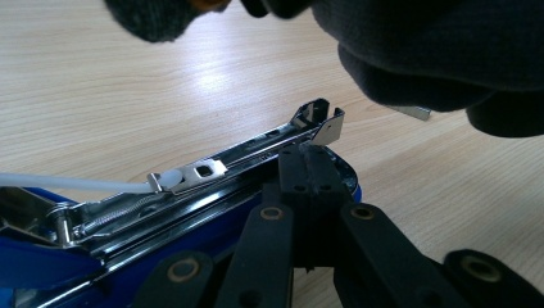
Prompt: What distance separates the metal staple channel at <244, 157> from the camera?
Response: 9.3 cm from the camera.

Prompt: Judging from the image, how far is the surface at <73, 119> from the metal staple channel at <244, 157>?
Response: roughly 14.0 cm

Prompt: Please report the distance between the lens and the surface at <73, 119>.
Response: Estimated at 17.1 cm.

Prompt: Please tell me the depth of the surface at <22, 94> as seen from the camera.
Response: Depth: 19.1 cm.

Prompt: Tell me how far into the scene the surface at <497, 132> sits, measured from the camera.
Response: 6.9 cm from the camera.

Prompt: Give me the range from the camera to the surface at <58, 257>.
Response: Somewhere near 6.4 cm.

